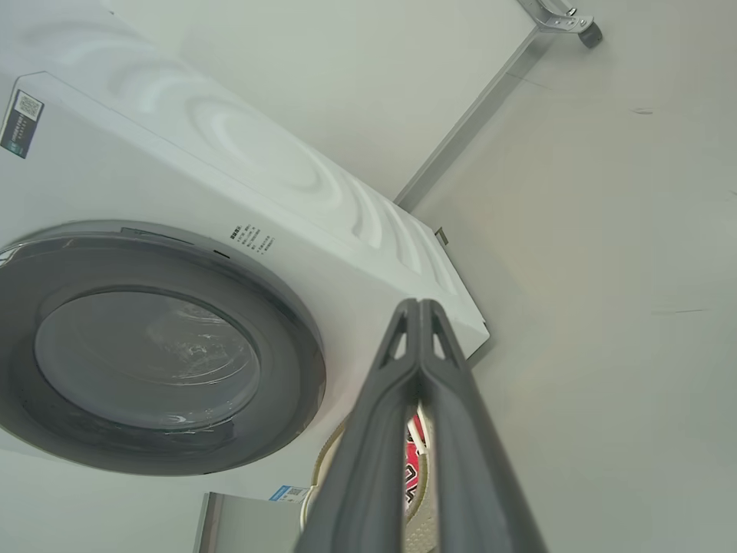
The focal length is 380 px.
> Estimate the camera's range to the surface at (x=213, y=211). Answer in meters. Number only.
0.476
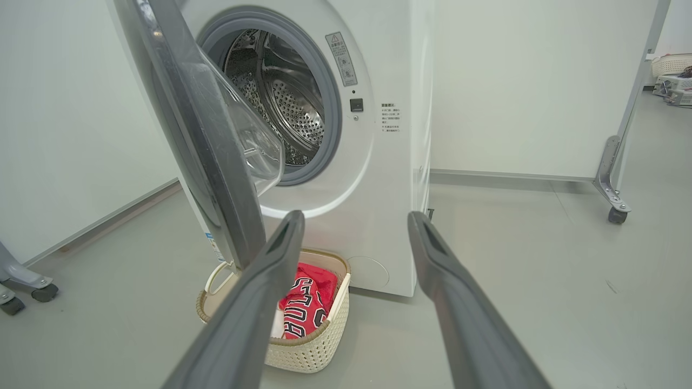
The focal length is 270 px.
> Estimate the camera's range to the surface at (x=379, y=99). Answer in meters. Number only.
0.420
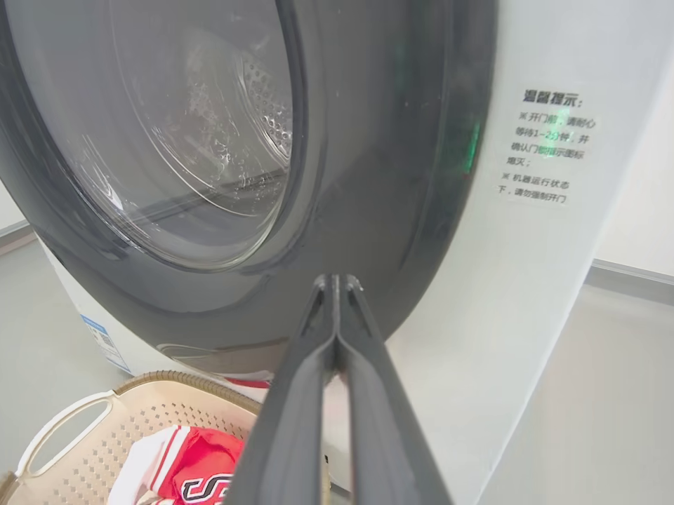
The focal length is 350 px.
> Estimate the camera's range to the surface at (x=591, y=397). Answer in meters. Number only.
0.545
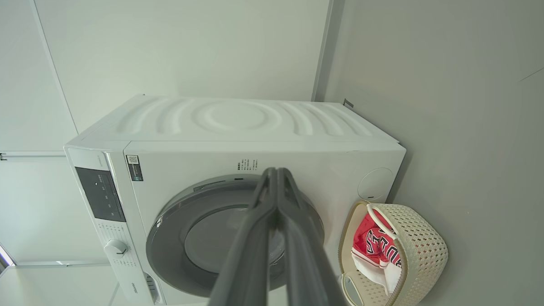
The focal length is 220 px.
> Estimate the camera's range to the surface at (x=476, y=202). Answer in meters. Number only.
0.428
